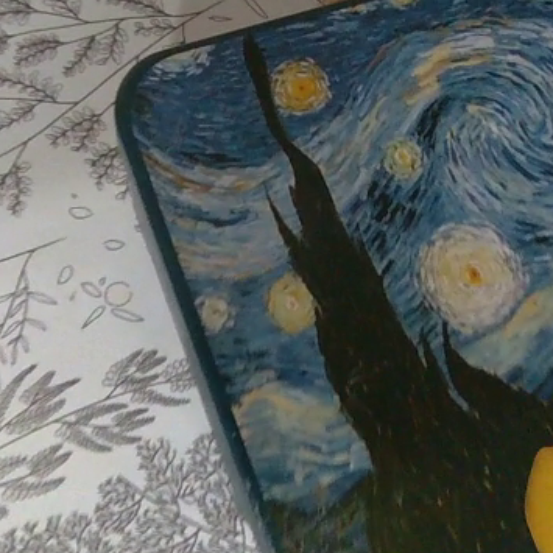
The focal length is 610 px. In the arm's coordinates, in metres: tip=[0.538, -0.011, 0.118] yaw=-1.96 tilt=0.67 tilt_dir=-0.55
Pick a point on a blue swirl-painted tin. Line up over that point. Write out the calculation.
Blue swirl-painted tin: at (418, 237)
Going straight down, the gripper lands at: (186, 436)
Gap right in the image: about 0.046 m
Gap up in the image: about 0.046 m
Image right, in the arm's axes = (cos(yaw), sin(yaw)) = (cos(-1.96), sin(-1.96)) = (-0.379, -0.925)
Image up, in the arm's axes = (-sin(yaw), cos(yaw)) = (0.925, -0.379)
Move = gap right * image right + gap up * image up = 0.046 * (-0.379, -0.925) + 0.046 * (0.925, -0.379) = (0.025, -0.060) m
Target = tip + move = (0.538, -0.011) + (0.025, -0.060) = (0.563, -0.071) m
Length of the move = sqrt(0.025^2 + (-0.060)^2) = 0.065 m
Lined up before moving (within 0.02 m)? 0.065 >= 0.02, so no
